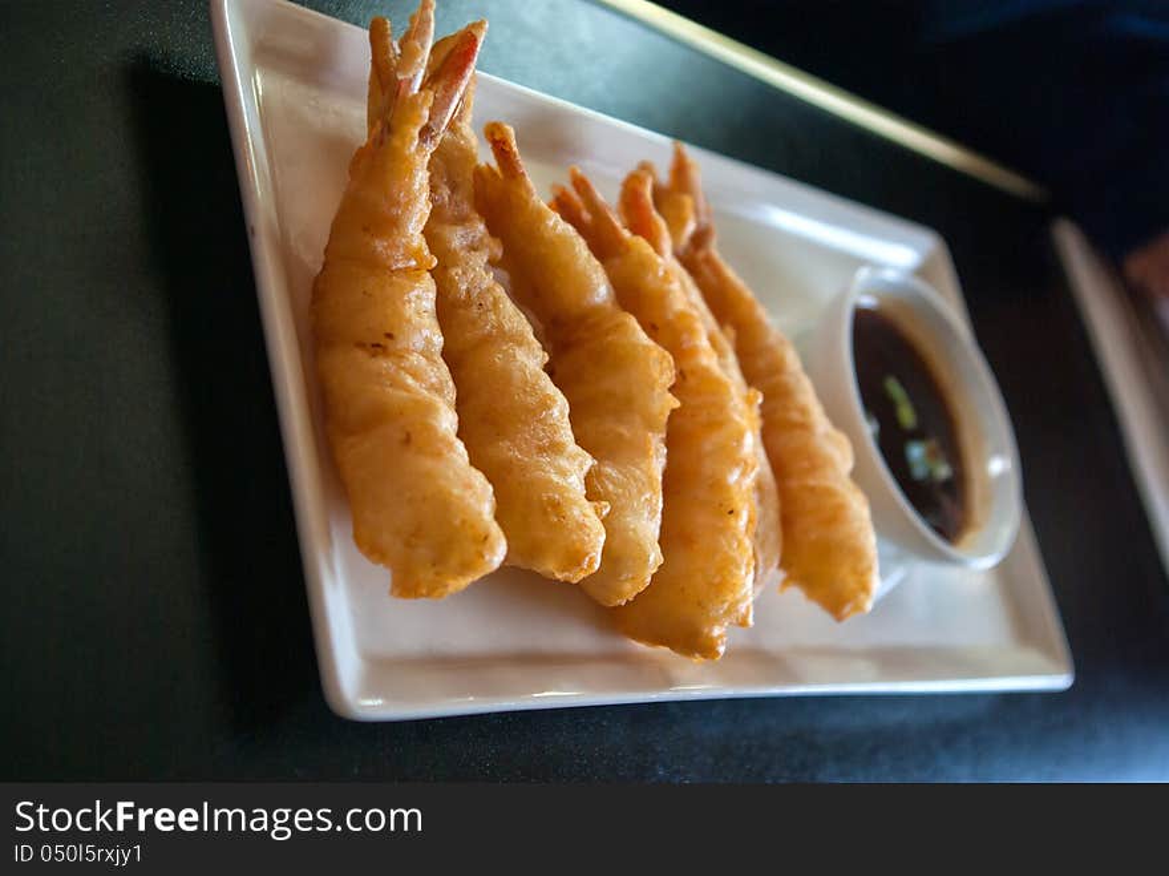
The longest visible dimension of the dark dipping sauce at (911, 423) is 7.2cm.
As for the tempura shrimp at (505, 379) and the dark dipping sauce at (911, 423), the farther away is the dark dipping sauce.
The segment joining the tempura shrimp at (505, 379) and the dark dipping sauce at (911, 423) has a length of 18.1cm.
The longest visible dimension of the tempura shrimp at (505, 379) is 10.8cm.
